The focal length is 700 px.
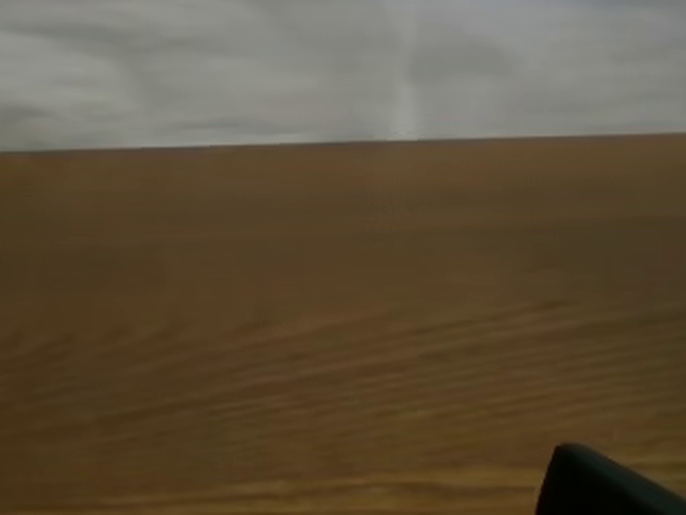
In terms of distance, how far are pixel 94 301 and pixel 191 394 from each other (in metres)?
0.101

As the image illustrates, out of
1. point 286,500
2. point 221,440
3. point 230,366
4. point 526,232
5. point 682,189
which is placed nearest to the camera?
point 286,500

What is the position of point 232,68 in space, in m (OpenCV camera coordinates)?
(-0.096, -0.166, 0.602)

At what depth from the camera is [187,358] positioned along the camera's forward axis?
379 mm

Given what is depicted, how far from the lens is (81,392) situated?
343 millimetres

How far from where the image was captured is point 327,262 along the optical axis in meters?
0.482

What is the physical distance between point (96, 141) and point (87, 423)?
1.128 feet

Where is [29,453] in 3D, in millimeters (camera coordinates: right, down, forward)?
(-143, 91, 305)

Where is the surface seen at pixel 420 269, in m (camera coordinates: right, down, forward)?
(0.049, 0.007, 0.491)

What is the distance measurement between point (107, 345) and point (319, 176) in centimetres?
27.3

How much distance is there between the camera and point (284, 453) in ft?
1.091

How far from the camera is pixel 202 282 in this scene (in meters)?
0.444

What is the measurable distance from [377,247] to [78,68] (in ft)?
0.964

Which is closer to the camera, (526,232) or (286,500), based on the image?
(286,500)

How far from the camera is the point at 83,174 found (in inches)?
21.79

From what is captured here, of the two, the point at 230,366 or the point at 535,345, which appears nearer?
the point at 230,366

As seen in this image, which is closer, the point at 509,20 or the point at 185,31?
the point at 185,31

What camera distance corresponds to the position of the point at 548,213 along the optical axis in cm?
58.6

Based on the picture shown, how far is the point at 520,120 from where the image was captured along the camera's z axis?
714 mm

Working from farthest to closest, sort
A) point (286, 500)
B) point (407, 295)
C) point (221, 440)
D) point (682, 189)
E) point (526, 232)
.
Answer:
1. point (682, 189)
2. point (526, 232)
3. point (407, 295)
4. point (221, 440)
5. point (286, 500)

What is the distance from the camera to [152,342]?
0.385 m

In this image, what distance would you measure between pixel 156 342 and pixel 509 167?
1.272 feet

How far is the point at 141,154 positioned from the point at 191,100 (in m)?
0.066
